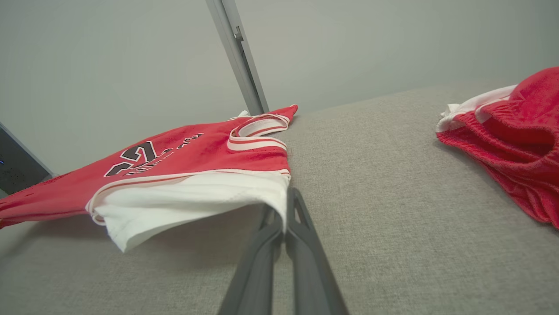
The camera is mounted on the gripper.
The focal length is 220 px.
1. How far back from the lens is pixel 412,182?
about 0.178 m
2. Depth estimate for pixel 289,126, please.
about 0.336 m
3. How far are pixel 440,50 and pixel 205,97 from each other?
about 0.670 m
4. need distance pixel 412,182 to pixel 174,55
about 0.707 m
